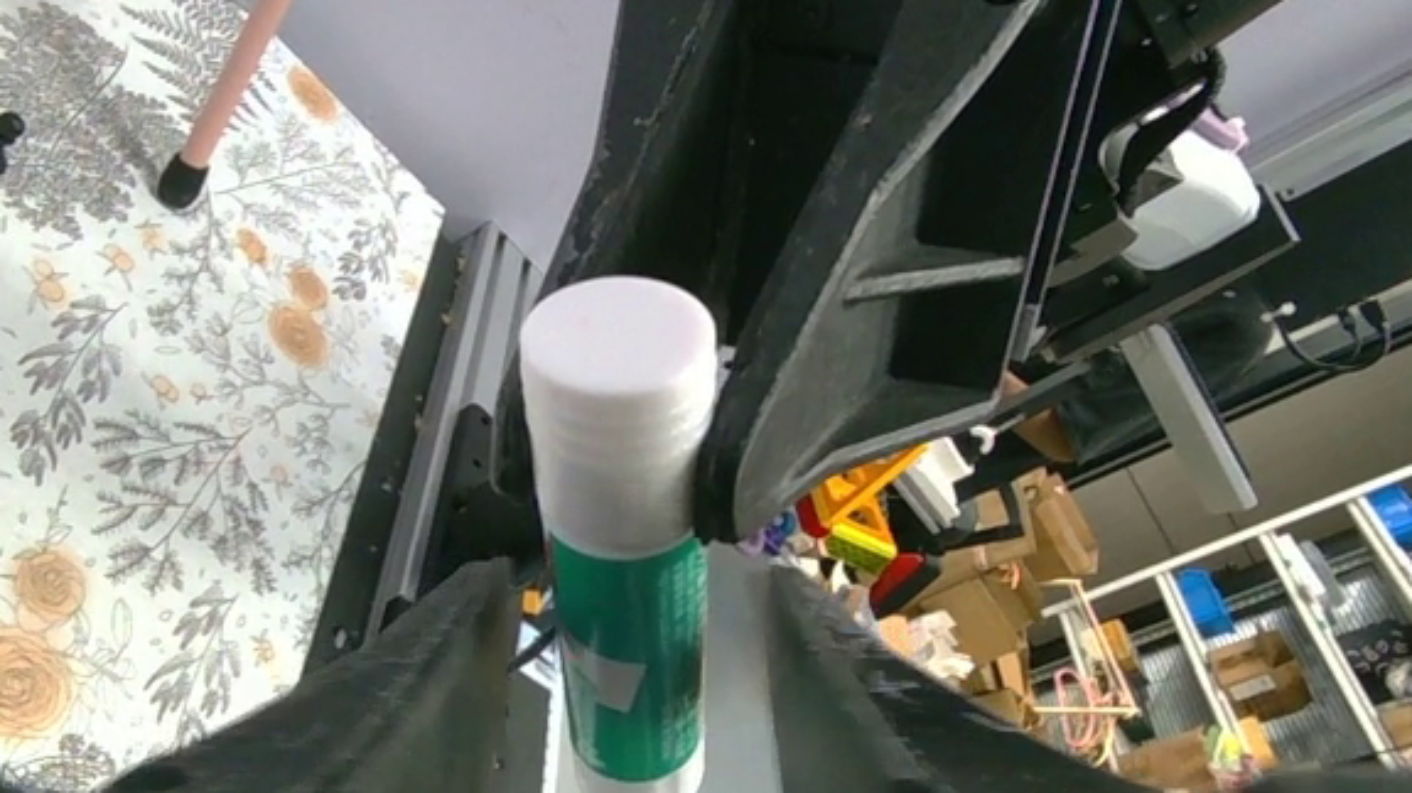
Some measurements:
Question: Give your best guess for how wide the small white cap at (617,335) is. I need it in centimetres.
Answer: Approx. 1.8 cm

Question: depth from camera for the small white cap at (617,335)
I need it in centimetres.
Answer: Approx. 10.4 cm

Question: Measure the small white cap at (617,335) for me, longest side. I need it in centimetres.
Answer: Approx. 2.9 cm

